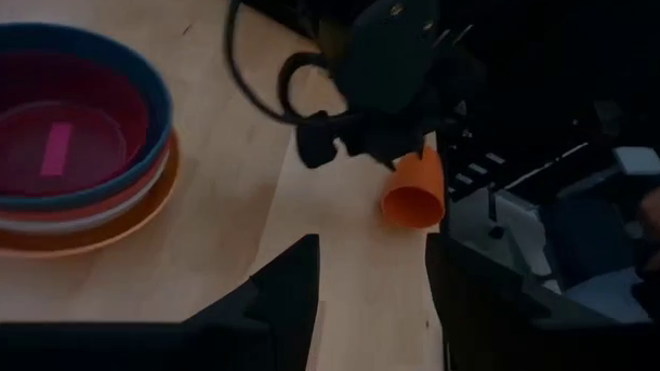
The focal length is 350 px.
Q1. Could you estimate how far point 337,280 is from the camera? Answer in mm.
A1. 414mm

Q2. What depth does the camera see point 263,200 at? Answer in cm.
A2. 42.7cm

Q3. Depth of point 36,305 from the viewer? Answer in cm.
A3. 28.3cm

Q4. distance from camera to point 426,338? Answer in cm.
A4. 42.7cm

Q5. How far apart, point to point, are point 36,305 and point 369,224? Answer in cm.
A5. 35.4cm

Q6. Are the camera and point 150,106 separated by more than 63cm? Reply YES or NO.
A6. NO

